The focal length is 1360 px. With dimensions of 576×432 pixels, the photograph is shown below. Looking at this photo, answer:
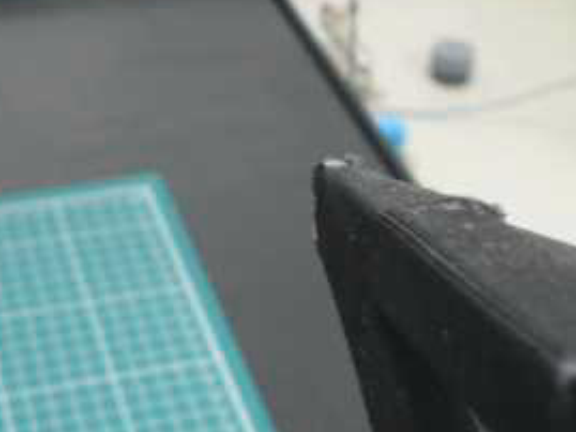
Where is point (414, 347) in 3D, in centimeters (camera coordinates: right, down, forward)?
(1.3, 1.3, 14.1)

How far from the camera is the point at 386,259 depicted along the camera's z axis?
0.457 ft

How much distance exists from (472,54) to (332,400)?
1.51 meters

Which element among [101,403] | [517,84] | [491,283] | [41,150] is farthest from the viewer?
[517,84]

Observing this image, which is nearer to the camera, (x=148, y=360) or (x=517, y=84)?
(x=148, y=360)

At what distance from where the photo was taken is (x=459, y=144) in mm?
1931

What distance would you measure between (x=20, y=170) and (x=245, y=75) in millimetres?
152

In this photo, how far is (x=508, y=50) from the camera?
213.1 centimetres

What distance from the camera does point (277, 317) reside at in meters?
0.64

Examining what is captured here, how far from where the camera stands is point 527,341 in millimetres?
107

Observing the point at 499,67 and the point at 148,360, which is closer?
the point at 148,360

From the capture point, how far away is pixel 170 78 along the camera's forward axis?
2.559 ft

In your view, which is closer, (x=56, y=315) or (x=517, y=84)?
(x=56, y=315)

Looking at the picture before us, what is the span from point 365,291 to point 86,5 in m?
0.71

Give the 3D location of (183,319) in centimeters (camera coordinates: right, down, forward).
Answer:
(-4.8, 4.8, 62.8)

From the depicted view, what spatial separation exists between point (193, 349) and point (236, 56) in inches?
9.50

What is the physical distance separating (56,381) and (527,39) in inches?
65.99

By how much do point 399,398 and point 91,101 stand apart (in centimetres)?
63.1

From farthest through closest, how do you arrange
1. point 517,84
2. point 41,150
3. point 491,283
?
point 517,84
point 41,150
point 491,283

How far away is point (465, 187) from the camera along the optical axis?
1.86 meters

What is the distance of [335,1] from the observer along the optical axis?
2165 millimetres

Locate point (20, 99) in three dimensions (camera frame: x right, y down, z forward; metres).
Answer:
(-0.149, -0.065, 0.752)

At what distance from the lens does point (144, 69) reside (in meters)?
0.78
